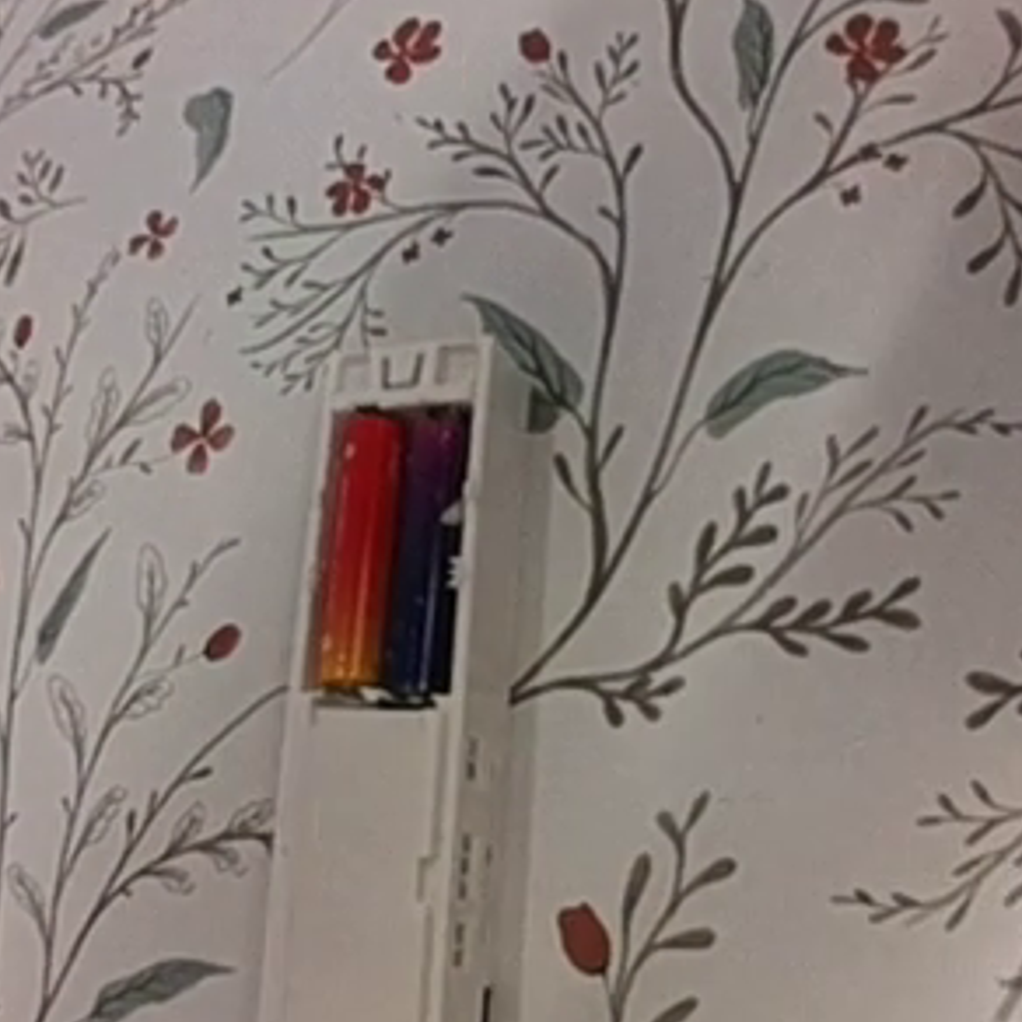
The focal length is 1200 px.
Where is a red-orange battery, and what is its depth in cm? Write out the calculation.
Position in the image: (372, 453)
Opposite edges: (344, 686), (372, 415)
Size in the image = sqrt((372 - 344)^2 + (686 - 415)^2) = 272 px
Physical size ≈ 4.3 cm
Depth = focal length * physical size / size in the image = 1200 * 4.3 / 272 = 19.0 cm
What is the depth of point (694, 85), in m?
0.211
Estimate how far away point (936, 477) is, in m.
0.177
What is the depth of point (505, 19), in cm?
23.0
